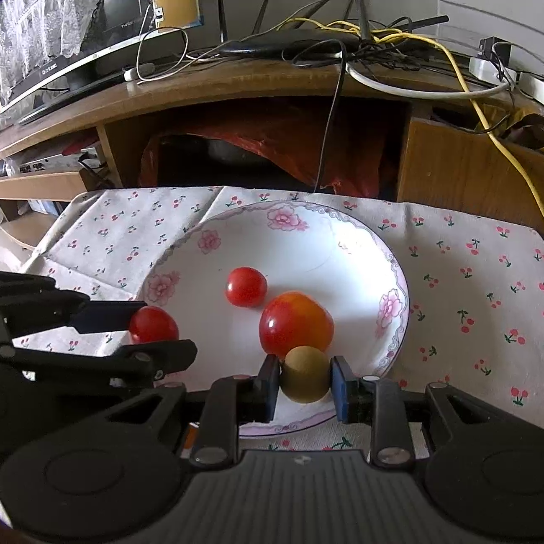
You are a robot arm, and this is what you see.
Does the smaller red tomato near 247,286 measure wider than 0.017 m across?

Yes.

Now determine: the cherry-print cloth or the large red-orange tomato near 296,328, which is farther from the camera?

The cherry-print cloth.

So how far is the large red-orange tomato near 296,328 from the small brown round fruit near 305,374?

Around 0.041 m.

